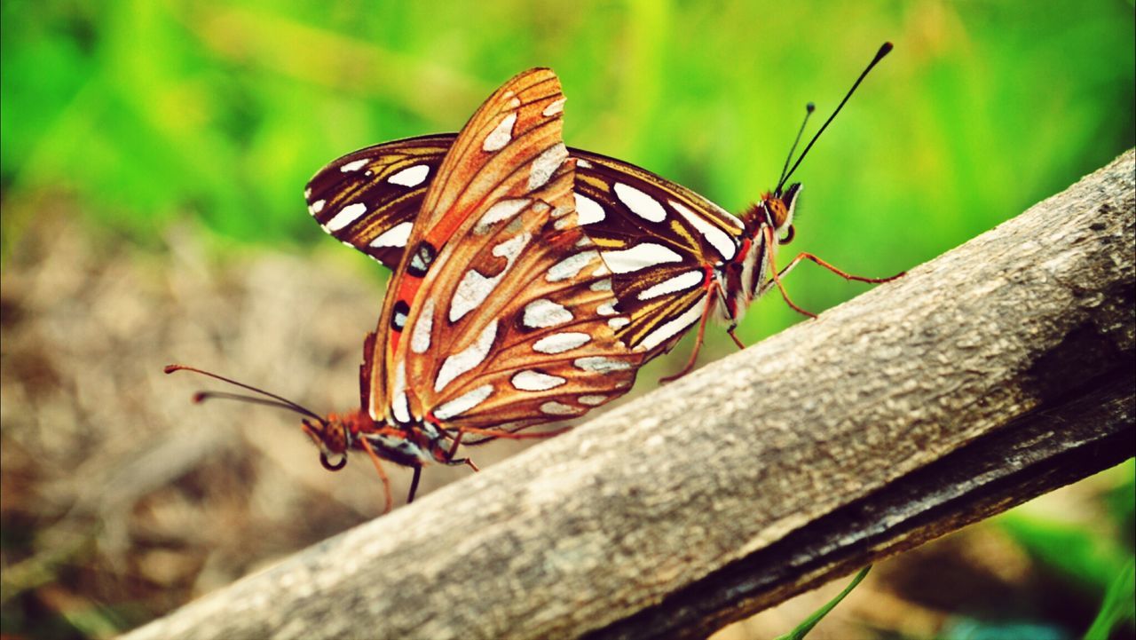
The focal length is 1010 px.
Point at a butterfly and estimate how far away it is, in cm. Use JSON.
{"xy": [618, 216], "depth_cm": 9.9}
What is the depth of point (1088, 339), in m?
0.074
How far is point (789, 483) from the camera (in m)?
0.074
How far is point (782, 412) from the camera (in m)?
0.075
